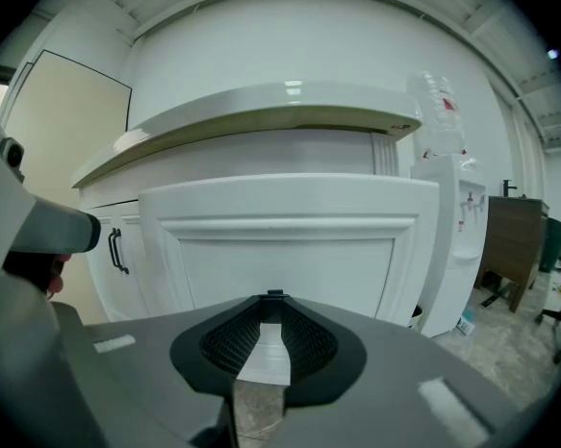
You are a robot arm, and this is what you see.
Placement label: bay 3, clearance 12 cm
1. Could you estimate how far the spot at (326, 109) is from the camera? Answer in a sentence.
The z-distance from the camera to the spot at (326, 109) is 155 mm.
2. camera to the curved white countertop seen at (256, 106) distance pls
Answer in a sentence.
Measured from the camera, the curved white countertop seen at (256, 106) is 157 mm away.
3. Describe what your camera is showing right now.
A wide-angle view shows a white panelled front and cabinet beneath a white countertop, with a water dispenser and a brown wooden piece of furniture to the right and gripper parts in the foreground.
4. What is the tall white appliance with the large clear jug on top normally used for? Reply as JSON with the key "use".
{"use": "dispensing drinking water"}
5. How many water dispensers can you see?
Just one
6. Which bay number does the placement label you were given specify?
Bay 3
